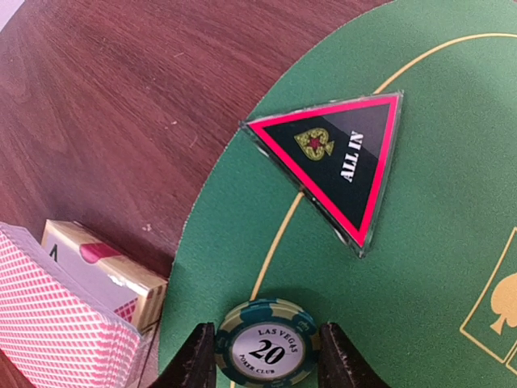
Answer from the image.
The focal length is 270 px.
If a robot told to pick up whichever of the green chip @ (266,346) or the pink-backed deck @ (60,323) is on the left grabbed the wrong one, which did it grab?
the green chip
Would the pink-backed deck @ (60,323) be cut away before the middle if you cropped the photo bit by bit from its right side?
no
